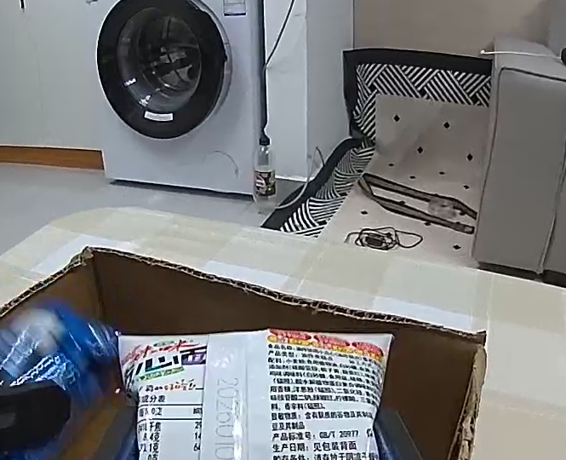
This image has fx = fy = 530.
From where this photo was taken, how far away is the point at [245, 126] (m)? Round it. Digits only. Answer: 1.7
What depth does the camera see the point at [168, 129] at (m)? Round it. Digits only. Answer: 1.8
Where along the depth axis is the point at [552, 75], counting from the camera (m)? Round it. Digits only. Answer: 1.1
what depth is the point at [542, 32] at
Report lengths in m. Round it. Digits only. Answer: 1.6
How far into the scene is the point at [249, 175], counting from the camera (m)? Round it. Digits only. Answer: 1.8
What distance is the point at [2, 177] from the camera at (m)? Round it. Digits only. Answer: 2.2
Calculate the distance from the point at [168, 129] to the point at [552, 75]. Report lengths in m. Round it. Digits only. Answer: 1.2
